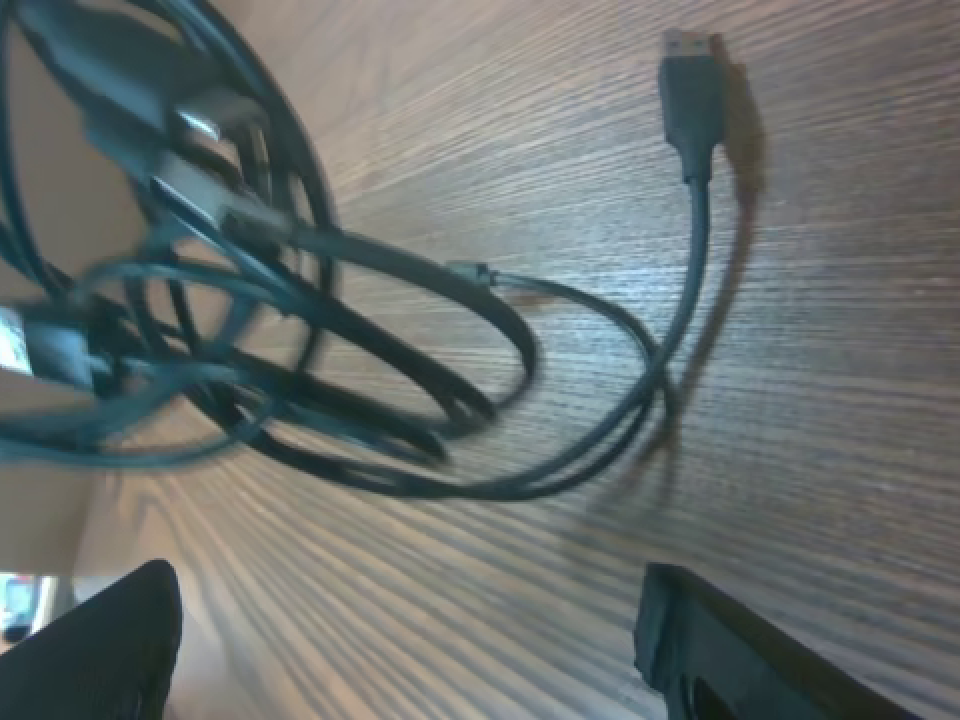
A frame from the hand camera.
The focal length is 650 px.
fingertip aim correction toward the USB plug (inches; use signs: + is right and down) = 2.8, -2.7
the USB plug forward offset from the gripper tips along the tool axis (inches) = 4.5
